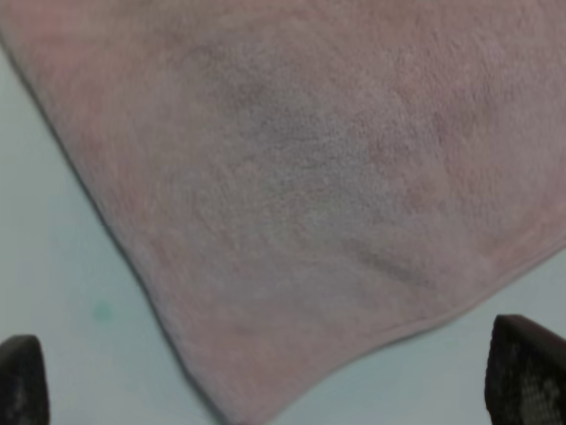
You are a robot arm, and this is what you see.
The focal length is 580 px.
Question: From the jaws, how far left or right is the towel located at (290, 172) in cm?
Answer: right 1.4 centimetres

Question: What's the remaining forward stroke to the towel located at (290, 172) in cm?
Answer: approx. 14.2 centimetres

